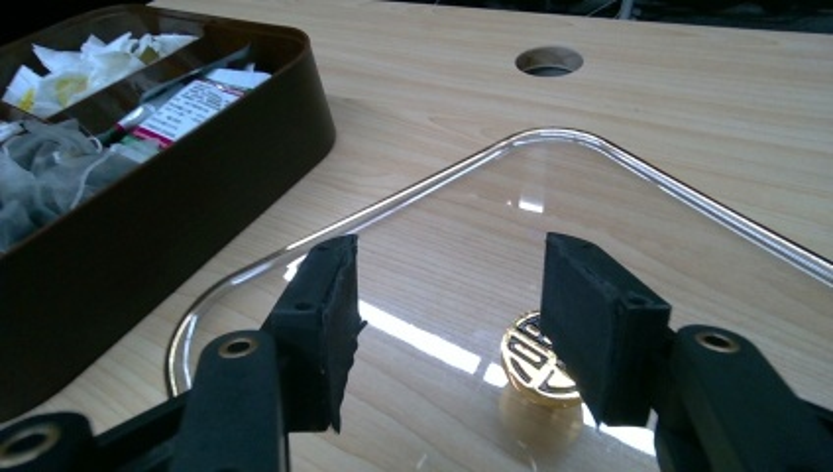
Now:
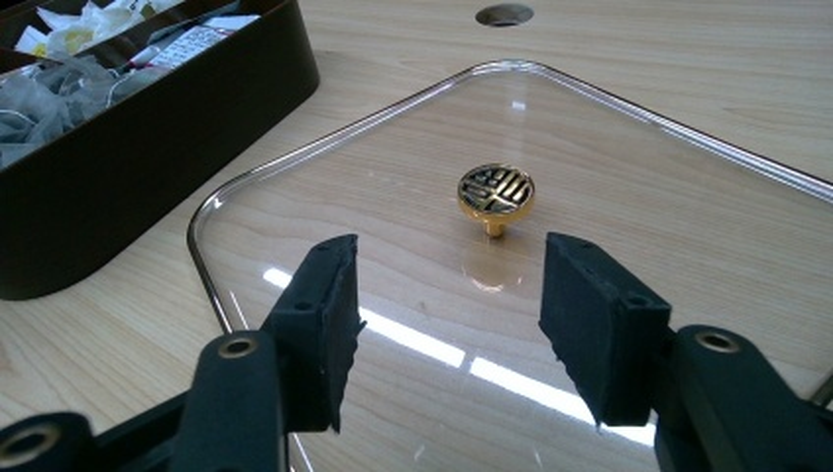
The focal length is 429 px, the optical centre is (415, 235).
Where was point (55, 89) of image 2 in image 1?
[28, 161]
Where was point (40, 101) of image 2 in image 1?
[7, 178]
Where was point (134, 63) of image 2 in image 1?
[123, 127]
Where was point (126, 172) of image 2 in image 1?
[97, 278]
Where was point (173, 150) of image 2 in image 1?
[157, 244]
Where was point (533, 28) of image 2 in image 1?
[584, 81]
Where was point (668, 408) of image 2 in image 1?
on the gripper
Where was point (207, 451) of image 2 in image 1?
on the gripper
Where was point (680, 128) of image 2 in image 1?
[781, 242]
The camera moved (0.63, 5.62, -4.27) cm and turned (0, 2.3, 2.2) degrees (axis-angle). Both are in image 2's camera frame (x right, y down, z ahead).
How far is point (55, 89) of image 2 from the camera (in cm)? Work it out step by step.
Same point in image 1: (28, 161)
Lens distortion: small
With the camera's turn undone = (28, 161) rotated by (0, -2.3, -2.2) degrees = (-7, 174)
Shift in y = 174 - 89 = 85 px
Pixels from centre = 174 - 235 = -61 px
Depth = (focal length * move down - pixels from centre * move ahead) / shift = (429 * 5.62 - (-61) * (-4.27)) / 85 = (2410.98 - 260.47) / 85 = 2150.51 / 85 = 25.3 cm
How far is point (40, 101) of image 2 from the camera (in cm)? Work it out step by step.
Same point in image 1: (7, 178)
Lens distortion: small
With the camera's turn undone = (7, 178) rotated by (0, -2.3, -2.2) degrees = (-29, 192)
Shift in y = 192 - 101 = 91 px
Pixels from centre = 192 - 235 = -43 px
Depth = (focal length * move down - pixels from centre * move ahead) / shift = (429 * 5.62 - (-43) * (-4.27)) / 91 = (2410.98 - 183.61) / 91 = 2227.37 / 91 = 24.5 cm
